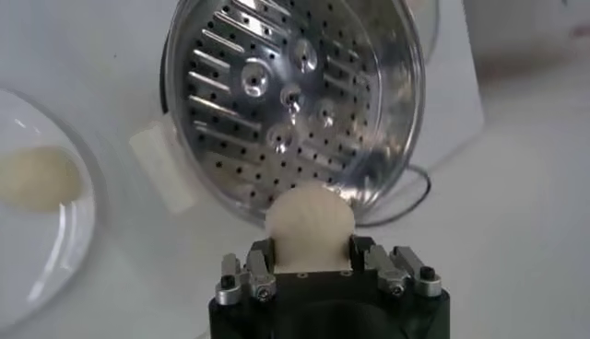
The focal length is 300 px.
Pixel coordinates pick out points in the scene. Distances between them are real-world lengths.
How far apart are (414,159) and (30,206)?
0.685 m

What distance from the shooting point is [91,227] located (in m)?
0.417

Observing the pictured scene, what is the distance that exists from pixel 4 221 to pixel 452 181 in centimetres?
71.9

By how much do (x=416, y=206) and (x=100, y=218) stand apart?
53.6 cm

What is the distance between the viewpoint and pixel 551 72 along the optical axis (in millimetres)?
800

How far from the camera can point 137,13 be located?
1.352 feet

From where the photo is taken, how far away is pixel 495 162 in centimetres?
60.2

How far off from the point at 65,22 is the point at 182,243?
337 millimetres

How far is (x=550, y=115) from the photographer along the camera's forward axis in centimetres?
65.2

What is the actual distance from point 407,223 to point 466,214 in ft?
0.325

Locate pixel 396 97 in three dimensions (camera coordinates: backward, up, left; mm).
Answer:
(-397, 102, -130)

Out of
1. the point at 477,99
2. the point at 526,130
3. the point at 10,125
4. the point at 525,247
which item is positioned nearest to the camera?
the point at 10,125

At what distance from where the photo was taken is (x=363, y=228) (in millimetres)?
618

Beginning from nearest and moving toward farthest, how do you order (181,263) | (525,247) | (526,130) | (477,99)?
1. (525,247)
2. (181,263)
3. (526,130)
4. (477,99)

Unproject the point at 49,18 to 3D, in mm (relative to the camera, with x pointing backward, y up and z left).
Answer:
(-368, 191, 304)

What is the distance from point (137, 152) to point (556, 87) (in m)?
0.933

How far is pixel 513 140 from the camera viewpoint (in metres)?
0.636

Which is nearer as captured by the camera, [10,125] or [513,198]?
[10,125]

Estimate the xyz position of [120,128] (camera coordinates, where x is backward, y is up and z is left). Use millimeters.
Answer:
(-422, 65, 248)

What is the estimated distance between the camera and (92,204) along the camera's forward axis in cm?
41.3

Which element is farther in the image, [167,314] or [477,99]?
[477,99]

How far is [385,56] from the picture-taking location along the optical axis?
39.7 centimetres

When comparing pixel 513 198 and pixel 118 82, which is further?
pixel 513 198
